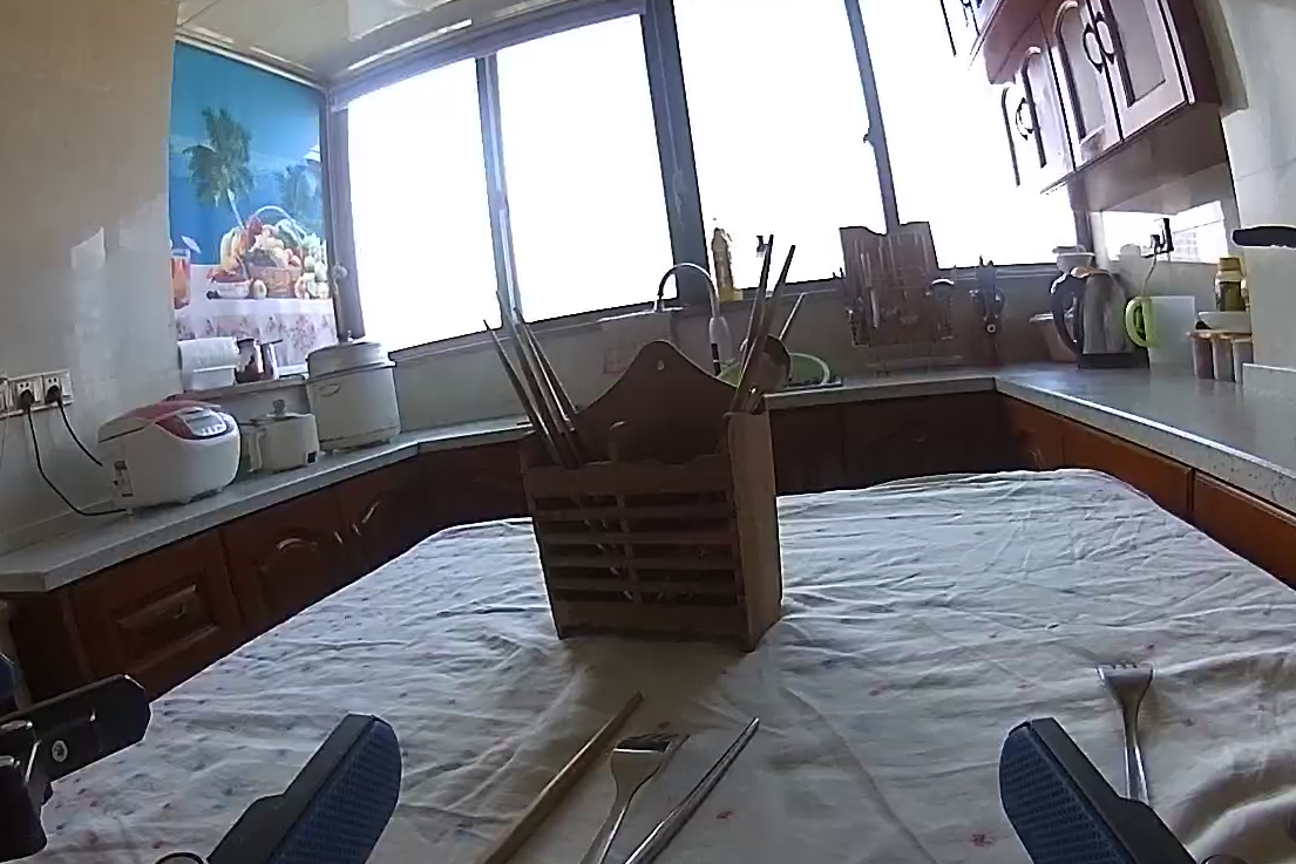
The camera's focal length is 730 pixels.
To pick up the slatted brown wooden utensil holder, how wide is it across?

~0.158 m

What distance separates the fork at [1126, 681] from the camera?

~0.283 m

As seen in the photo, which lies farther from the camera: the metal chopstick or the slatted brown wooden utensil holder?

The slatted brown wooden utensil holder

